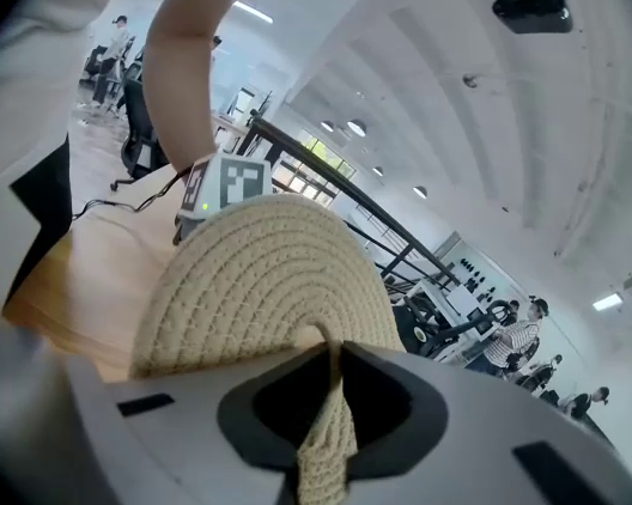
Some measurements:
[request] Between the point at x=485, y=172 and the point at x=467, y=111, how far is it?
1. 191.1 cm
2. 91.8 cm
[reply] 1
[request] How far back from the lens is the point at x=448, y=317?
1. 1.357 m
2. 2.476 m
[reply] 1
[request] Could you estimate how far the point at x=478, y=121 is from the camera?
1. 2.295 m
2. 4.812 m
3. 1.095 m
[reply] 1
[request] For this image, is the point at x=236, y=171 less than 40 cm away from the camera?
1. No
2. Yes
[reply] 2
